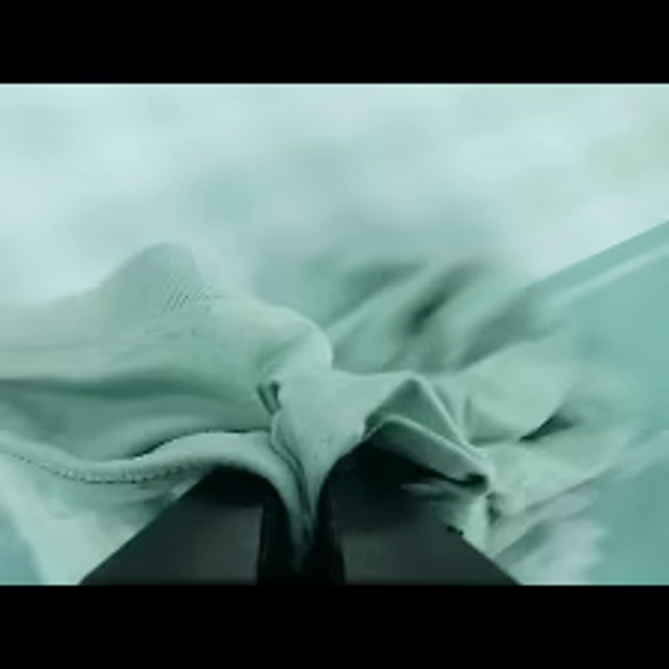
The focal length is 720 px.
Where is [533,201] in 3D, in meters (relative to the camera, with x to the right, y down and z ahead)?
(0.173, -0.113, 0.559)

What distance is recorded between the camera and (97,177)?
463 millimetres

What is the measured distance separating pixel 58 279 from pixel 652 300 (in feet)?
1.43

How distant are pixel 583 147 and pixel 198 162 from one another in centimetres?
31.9

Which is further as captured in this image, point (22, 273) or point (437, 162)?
point (437, 162)

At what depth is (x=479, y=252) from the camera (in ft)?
1.73

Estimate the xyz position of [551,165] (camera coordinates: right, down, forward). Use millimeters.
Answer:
(194, -147, 583)

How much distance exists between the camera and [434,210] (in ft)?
1.74

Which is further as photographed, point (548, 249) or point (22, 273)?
point (548, 249)

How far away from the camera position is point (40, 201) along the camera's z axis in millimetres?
445

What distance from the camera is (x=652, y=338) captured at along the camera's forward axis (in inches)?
21.58

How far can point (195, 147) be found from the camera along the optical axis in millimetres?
492

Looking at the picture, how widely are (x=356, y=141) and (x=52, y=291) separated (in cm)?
24.9

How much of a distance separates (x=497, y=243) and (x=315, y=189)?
144mm

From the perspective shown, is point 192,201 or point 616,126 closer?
point 192,201

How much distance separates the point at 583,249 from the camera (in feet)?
1.83

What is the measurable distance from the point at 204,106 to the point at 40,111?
11.0 cm

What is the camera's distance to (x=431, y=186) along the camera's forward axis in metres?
0.54

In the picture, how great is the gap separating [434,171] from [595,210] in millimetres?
141

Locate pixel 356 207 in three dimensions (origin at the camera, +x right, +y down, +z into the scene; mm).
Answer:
(32, -99, 513)

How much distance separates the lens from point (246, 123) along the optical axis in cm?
51.3
